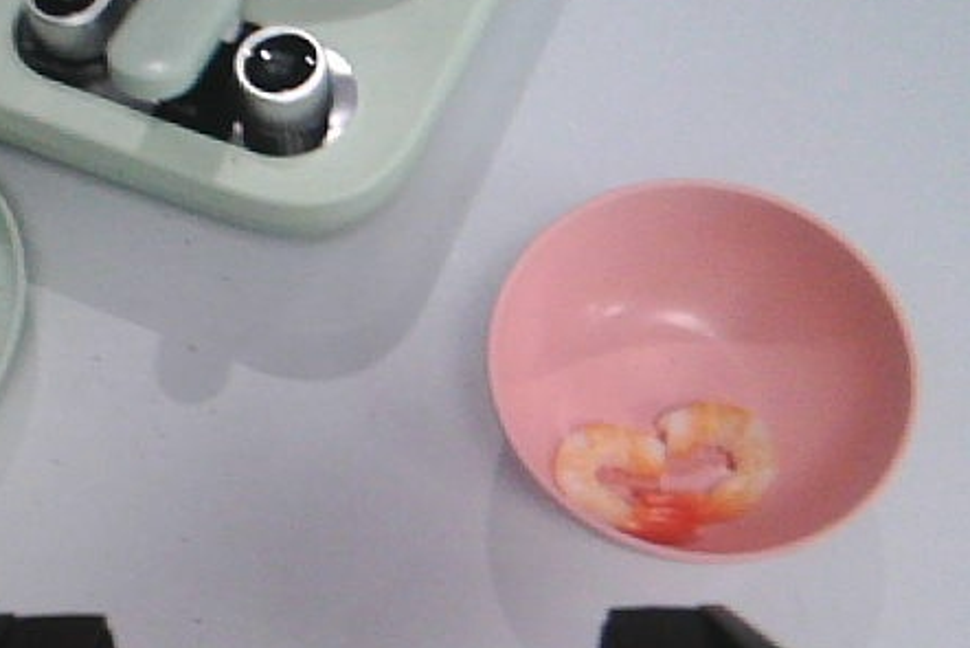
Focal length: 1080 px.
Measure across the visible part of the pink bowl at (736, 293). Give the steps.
Real size: about 13.3 cm
Opposite edges: (488, 371), (916, 371)
Size in pixels = 916 - 488 = 428 px
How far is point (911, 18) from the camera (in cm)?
46.2
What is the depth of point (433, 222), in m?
0.436
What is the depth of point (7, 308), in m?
0.422
